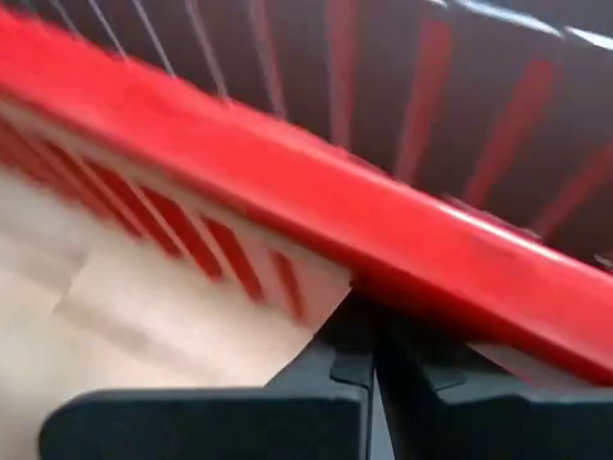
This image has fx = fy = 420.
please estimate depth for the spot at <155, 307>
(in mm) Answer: Roughly 291 mm
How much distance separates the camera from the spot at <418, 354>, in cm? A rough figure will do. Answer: Roughly 7 cm
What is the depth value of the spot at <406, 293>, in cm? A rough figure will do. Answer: Roughly 8 cm
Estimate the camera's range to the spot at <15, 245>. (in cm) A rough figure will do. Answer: Roughly 32 cm
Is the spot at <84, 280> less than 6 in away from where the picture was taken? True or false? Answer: False
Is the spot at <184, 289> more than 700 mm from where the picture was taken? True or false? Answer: False
